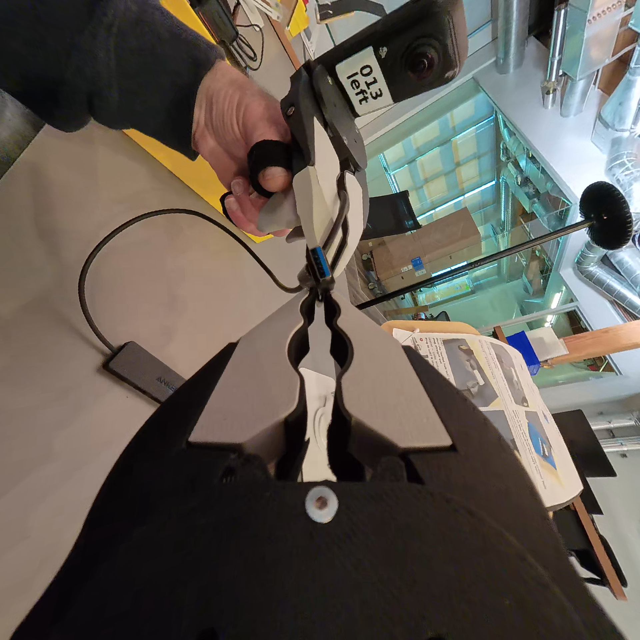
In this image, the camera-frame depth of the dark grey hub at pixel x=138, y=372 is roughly 262 mm.
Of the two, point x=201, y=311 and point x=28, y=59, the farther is point x=201, y=311.
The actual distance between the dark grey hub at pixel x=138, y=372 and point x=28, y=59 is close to 237 mm.
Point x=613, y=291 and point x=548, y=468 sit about 3781 mm from each other.
